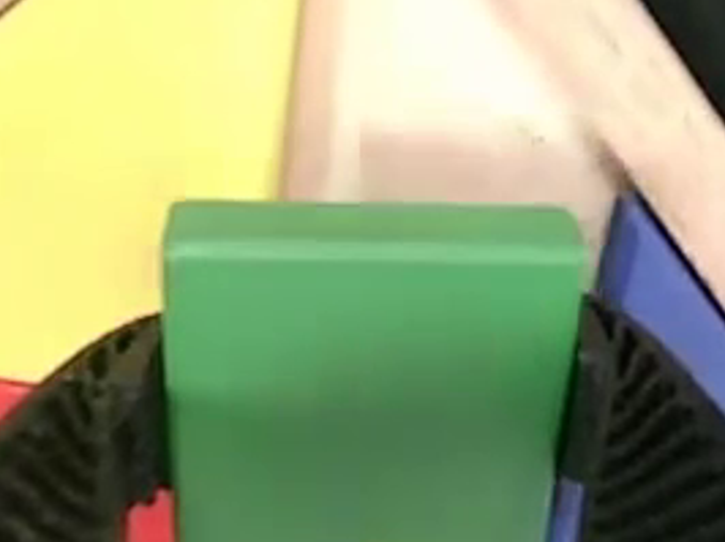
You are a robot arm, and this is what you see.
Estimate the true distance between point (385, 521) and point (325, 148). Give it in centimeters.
3.9 cm
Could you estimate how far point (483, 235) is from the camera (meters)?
0.115 m
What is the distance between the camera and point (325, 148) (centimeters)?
12.8 cm
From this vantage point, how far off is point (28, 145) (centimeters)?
12.6 cm
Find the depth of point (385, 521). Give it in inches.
5.0 in
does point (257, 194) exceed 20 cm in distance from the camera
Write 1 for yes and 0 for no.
0
